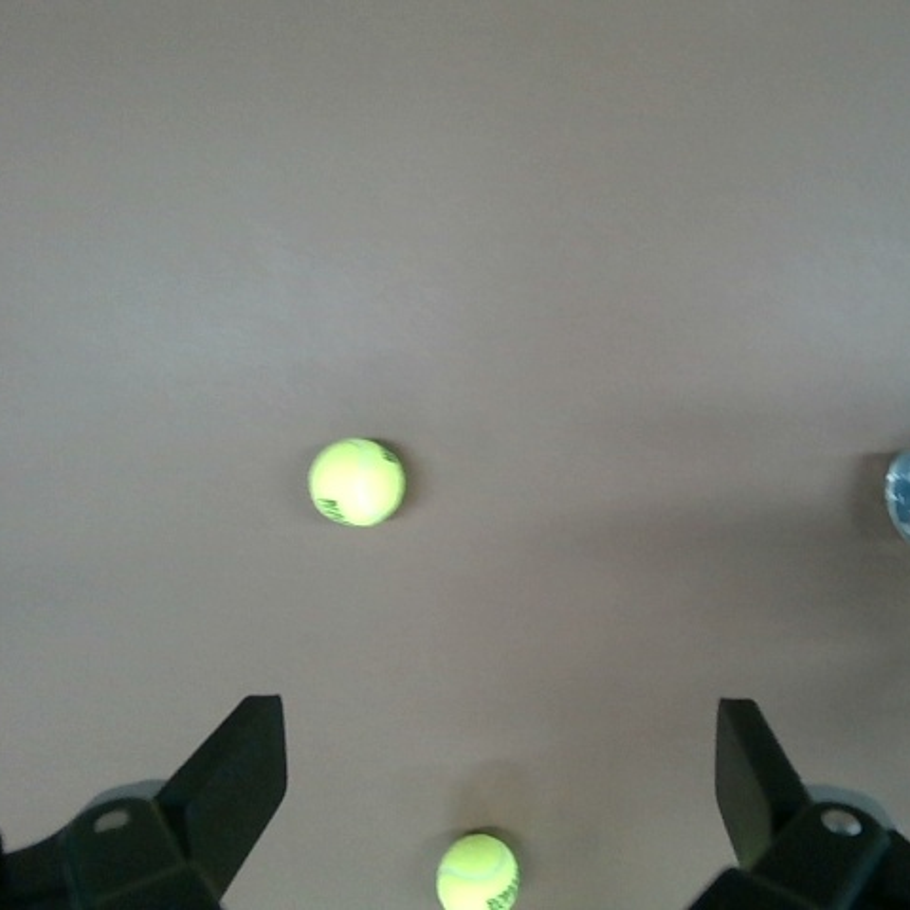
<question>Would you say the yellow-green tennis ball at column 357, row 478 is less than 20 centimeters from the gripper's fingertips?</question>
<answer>no</answer>
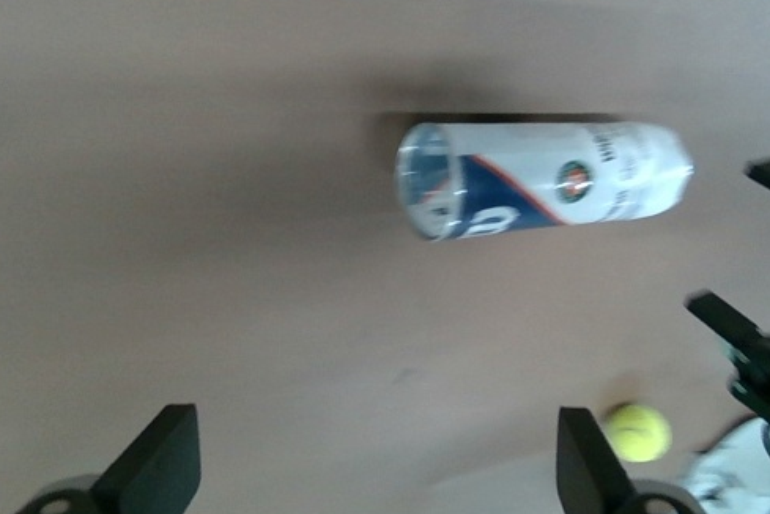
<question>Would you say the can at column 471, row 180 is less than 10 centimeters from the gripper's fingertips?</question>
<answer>no</answer>
